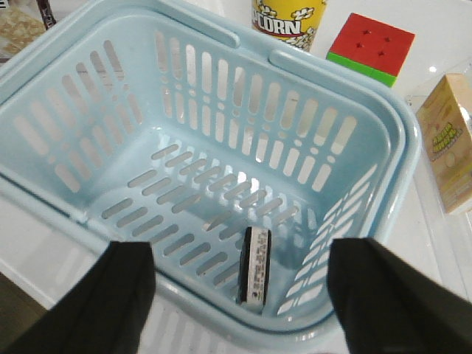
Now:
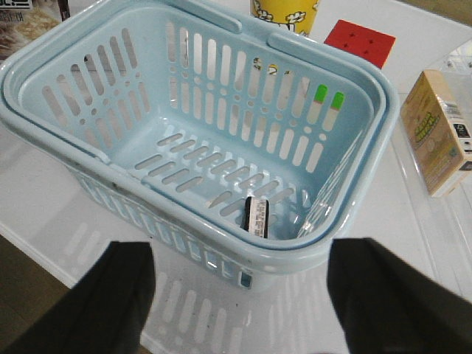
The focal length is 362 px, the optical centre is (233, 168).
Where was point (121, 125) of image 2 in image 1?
[111, 141]
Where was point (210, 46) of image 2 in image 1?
[204, 59]
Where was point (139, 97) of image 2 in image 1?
[130, 109]
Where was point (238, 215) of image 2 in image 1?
[238, 239]
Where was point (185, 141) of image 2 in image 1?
[181, 154]
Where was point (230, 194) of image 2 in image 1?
[230, 214]
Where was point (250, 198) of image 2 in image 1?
[250, 228]
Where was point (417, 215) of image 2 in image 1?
[431, 236]
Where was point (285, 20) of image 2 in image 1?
[290, 17]
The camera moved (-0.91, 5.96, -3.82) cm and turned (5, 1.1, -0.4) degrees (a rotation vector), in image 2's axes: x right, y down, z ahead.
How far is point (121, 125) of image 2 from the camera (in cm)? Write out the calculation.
Same point in image 1: (111, 141)
Lens distortion: small
Without the rotation = (111, 141) rotated by (-5, -1.1, 0.4) degrees = (104, 172)
Shift in y = 172 − 125 = 47 px
Pixels from centre = 172 − 168 = 4 px
Depth = (focal length × move down − pixels from centre × move ahead) ÷ shift = (362 × 5.96 − 4 × (-3.82)) ÷ 47 = (2157.52 − (-15.28)) ÷ 47 = 2172.8 ÷ 47 = 46.2 cm
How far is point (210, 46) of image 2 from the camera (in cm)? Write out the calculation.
Same point in image 1: (204, 59)
Lens distortion: small
Without the rotation = (204, 59) rotated by (-5, -1.1, 0.4) degrees = (198, 92)
Shift in y = 92 − 46 = 46 px
Pixels from centre = 92 − 168 = -76 px
Depth = (focal length × move down − pixels from centre × move ahead) ÷ shift = (362 × 5.96 − (-76) × (-3.82)) ÷ 46 = (2157.52 − 290.32) ÷ 46 = 1867.2 ÷ 46 = 40.6 cm
